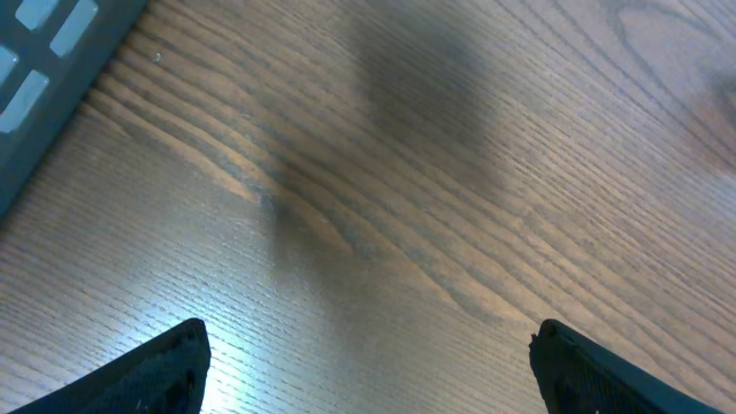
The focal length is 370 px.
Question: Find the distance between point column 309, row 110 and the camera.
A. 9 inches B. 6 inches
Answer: A. 9 inches

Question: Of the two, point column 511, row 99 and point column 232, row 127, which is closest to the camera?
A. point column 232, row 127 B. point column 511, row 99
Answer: A. point column 232, row 127

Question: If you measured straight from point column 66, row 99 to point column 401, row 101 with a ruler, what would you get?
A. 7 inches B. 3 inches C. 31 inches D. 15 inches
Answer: A. 7 inches

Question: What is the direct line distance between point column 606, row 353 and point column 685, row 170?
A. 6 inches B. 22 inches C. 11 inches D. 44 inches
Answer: C. 11 inches

